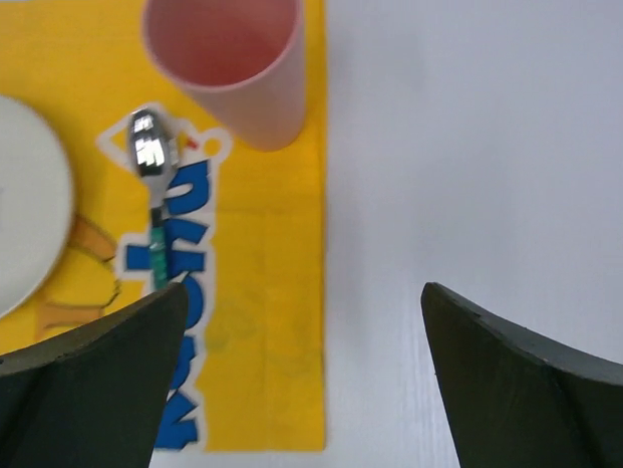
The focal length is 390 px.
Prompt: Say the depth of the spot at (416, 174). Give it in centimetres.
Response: roughly 31.1 cm

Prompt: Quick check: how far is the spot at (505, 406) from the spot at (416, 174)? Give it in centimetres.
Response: roughly 24.3 cm

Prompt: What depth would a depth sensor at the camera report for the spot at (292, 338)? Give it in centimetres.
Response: roughly 30.0 cm

